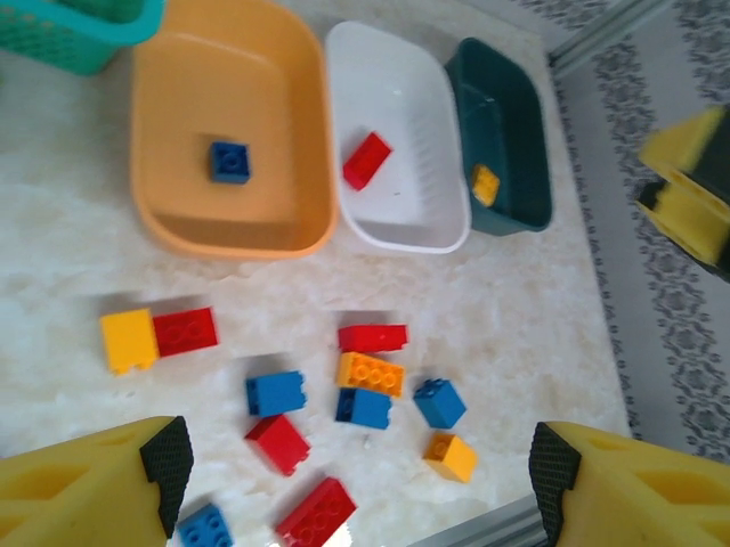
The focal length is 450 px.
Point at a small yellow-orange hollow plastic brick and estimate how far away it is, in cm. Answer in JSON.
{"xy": [361, 370], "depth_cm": 42.5}
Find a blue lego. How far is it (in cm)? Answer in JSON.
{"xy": [439, 403], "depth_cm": 44.8}
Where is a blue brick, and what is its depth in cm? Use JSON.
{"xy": [275, 393], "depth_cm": 36.3}
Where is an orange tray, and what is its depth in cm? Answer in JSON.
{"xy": [232, 71], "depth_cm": 44.0}
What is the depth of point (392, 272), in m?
0.495
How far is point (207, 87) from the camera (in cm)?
42.2
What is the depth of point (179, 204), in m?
0.384
